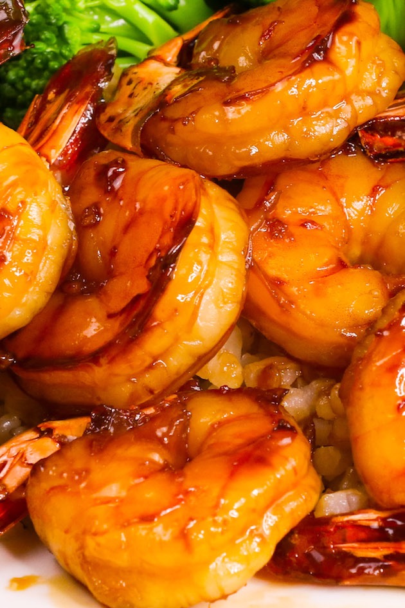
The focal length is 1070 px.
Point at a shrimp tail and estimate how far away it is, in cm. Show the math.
Position in the image: (71, 110)
Edge pixels: (50, 167), (98, 42)
Apparent size = √((98 − 50)² + (167 − 42)²) = 134 px
Physical size ≈ 2.4 cm
Distance from the camera = focal length × physical size ÷ apparent size = 1070 × 2.4 ÷ 134 = 19.2 cm
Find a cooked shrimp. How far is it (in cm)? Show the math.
Position in the image: (137, 285)
Edge pixels: (72, 405), (197, 175)
Apparent size = √((197 − 72)² + (405 − 175)²) = 262 px
Physical size ≈ 4.1 cm
Distance from the camera = focal length × physical size ÷ apparent size = 1070 × 4.1 ÷ 262 = 16.7 cm
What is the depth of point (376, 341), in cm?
16.0
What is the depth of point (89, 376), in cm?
16.8
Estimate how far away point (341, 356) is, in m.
0.177
